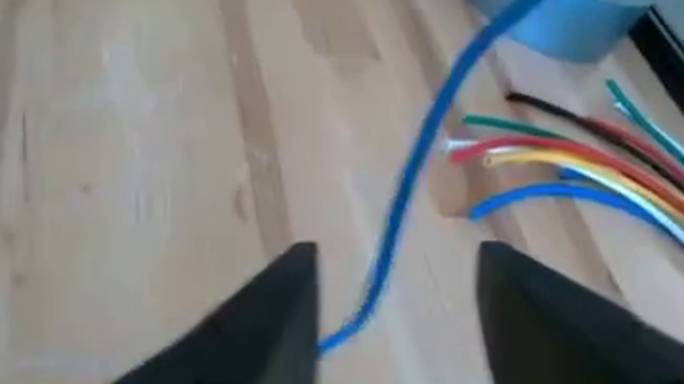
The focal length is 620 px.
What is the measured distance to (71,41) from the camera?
0.881 feet

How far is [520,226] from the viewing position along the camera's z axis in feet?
0.990

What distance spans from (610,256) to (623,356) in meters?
0.270

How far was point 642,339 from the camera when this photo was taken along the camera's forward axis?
70mm

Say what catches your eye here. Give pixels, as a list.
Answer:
- cord (406, 199)

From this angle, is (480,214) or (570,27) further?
(570,27)

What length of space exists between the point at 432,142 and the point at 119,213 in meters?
0.157

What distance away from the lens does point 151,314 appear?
0.215 meters

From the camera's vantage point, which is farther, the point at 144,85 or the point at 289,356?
the point at 144,85

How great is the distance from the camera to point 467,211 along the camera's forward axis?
0.969 feet

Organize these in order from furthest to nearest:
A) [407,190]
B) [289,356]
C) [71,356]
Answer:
[407,190]
[71,356]
[289,356]

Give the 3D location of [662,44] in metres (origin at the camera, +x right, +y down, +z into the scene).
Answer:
(0.231, -0.106, 0.437)

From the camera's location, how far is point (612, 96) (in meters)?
0.398

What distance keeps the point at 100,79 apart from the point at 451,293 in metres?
0.176

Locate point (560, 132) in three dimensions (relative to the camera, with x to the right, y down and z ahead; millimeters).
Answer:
(127, -35, 357)

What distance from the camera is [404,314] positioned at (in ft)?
0.823

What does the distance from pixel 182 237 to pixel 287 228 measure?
4.3cm

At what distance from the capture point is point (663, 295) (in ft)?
1.018
